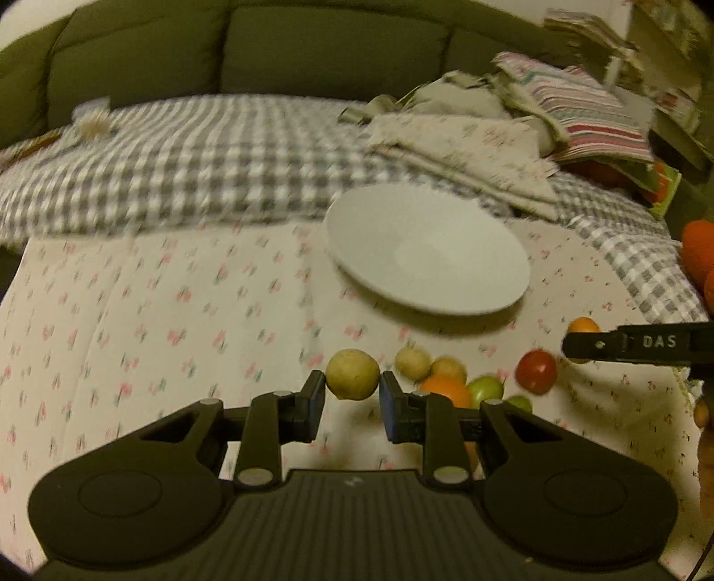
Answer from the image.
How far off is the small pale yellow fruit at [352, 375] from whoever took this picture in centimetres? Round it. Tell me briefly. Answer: 15 cm, roughly.
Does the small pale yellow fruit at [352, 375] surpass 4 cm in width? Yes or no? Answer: no
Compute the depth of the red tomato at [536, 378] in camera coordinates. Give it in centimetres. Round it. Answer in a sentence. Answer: It's roughly 23 cm from the lens.
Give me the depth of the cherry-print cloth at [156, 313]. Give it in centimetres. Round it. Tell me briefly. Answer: Roughly 26 cm from the viewpoint.
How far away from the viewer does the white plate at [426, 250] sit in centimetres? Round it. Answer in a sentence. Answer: I'd estimate 36 cm.
